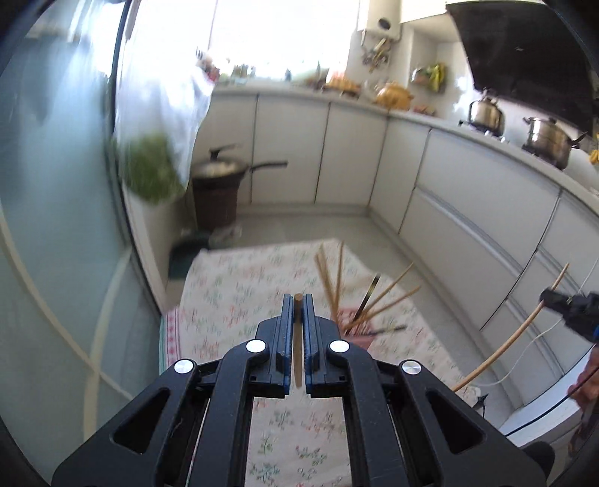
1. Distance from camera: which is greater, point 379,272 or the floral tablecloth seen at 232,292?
Point 379,272.
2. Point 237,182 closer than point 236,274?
Nope.
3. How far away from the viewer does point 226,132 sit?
42.2 inches.
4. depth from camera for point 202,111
11.7 inches.
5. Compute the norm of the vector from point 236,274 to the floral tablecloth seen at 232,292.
2.5 inches.
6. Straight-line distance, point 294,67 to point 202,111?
53.3 inches.
